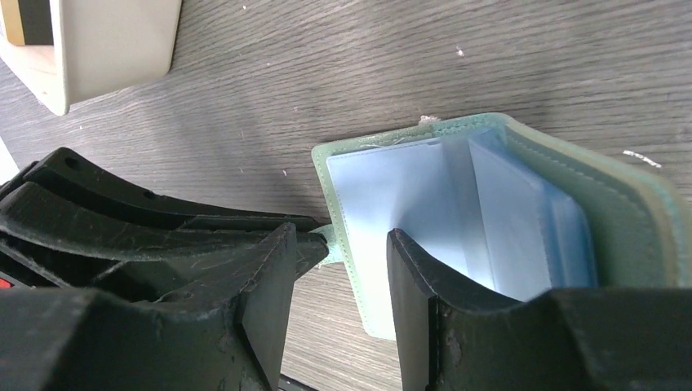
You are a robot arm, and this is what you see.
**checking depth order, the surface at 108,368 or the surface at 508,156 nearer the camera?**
The surface at 108,368

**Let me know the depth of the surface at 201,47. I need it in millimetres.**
181 millimetres

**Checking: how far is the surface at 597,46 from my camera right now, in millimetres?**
95 millimetres

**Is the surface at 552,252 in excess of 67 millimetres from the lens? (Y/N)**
Y

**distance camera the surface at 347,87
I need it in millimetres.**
144 millimetres

